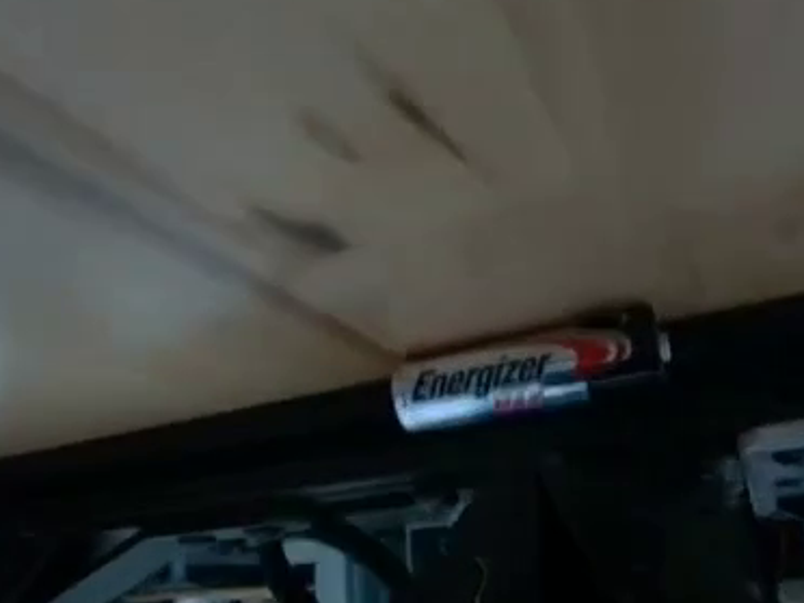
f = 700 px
the battery overall length - 5.0 centimetres
the battery breadth - 1.3 centimetres
the battery depth estimate - 12.2 centimetres
